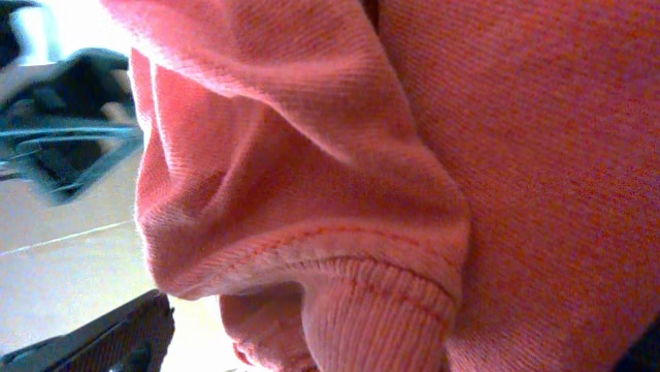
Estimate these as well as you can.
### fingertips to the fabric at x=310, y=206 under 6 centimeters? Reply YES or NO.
YES

